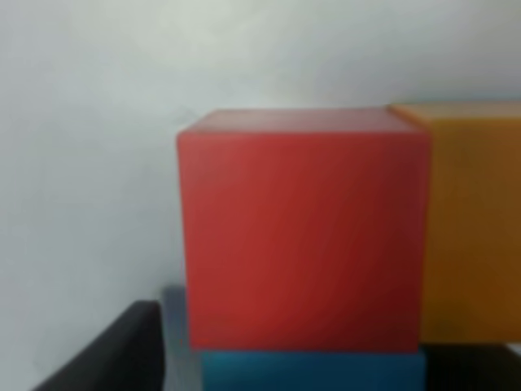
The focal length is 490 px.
[request] To point directly at the red block at [304, 201], which way does the arm need to shift in the wrist camera view, upward or downward? Reply in plain English.
[reply] Go up.
[request] Please report the left/right offset of the blue block at [229, 371] from the gripper. In centimeters, please. Round it. Reply in plain English.
[reply] Approximately 1 cm left.
[request] To get my fingers lined up with the orange block at [473, 258], which way and how far do I move sideways, in centimeters? Round it. Reply in plain English.
[reply] It comes to 3 cm right.
